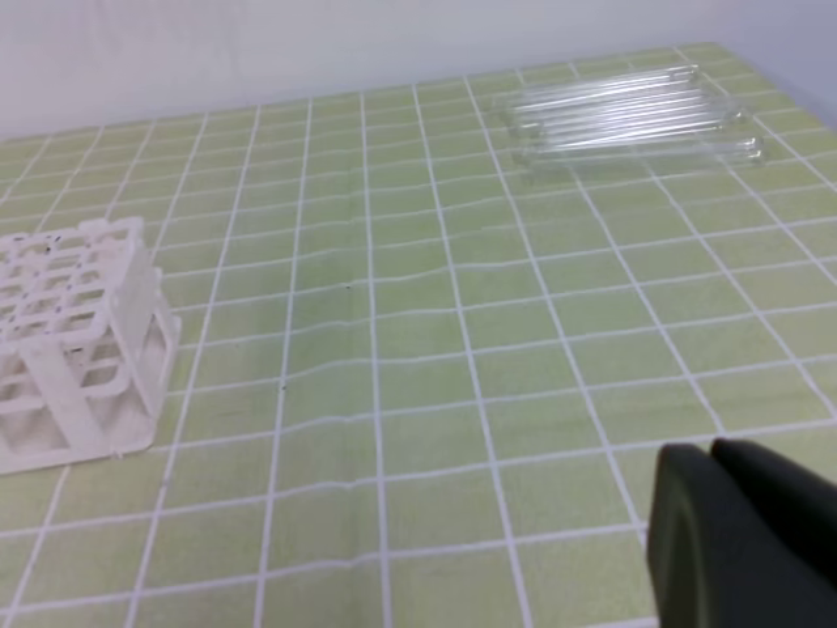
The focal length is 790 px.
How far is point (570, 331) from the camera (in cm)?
39.6
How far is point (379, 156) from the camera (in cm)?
60.5
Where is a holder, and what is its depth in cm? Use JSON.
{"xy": [79, 340], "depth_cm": 31.3}
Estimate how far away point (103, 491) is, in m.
0.34
